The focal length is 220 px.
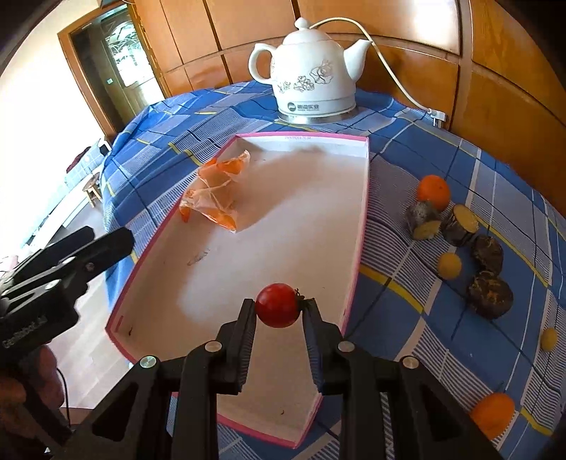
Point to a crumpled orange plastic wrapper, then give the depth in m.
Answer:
(214, 193), 0.191 m

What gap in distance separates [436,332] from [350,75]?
1.203ft

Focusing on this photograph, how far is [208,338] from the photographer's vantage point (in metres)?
0.155

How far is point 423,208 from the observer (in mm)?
155

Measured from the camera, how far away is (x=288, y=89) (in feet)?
0.933

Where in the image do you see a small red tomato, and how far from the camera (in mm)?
(278, 310), 108 mm

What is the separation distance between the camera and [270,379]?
13.1 centimetres

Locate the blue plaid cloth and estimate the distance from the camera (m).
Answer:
(406, 283), 0.144 m

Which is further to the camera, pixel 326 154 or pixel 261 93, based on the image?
pixel 261 93

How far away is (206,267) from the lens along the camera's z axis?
0.193 m

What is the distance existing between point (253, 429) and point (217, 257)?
5.83 inches

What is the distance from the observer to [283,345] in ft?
0.470

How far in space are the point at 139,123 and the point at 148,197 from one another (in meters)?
0.606

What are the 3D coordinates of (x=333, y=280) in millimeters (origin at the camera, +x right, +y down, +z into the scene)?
(43, 25, 164)

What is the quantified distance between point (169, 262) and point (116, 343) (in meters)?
0.102

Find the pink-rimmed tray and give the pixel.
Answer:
[357,226]

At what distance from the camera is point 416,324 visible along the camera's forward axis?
0.404 feet

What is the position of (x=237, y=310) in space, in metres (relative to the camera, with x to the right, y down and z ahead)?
(-0.033, 0.050, 0.165)

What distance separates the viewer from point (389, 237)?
0.560ft

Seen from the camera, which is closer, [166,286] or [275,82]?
[166,286]

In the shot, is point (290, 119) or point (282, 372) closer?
point (282, 372)

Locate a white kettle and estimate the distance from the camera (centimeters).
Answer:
(311, 74), 24.9 centimeters
